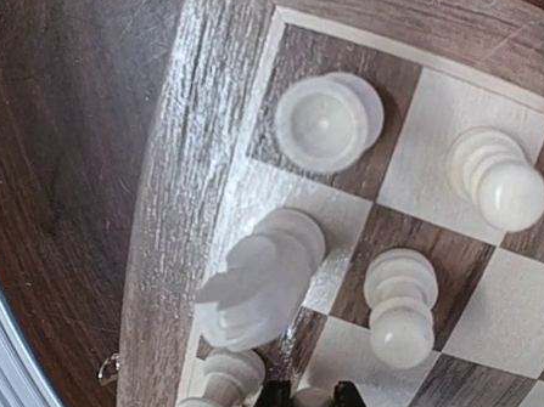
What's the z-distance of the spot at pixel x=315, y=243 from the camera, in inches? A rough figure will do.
Approximately 3 inches.
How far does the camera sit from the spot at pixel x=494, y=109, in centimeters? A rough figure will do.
About 7 centimeters from the camera.
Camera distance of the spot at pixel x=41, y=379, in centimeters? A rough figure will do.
It's roughly 18 centimeters from the lens.
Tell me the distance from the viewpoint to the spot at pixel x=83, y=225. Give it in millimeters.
It's about 143 millimeters away.
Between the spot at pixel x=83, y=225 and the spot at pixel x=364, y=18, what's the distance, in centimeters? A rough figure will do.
I get 12 centimeters.
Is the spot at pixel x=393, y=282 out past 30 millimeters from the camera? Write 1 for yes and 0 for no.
1
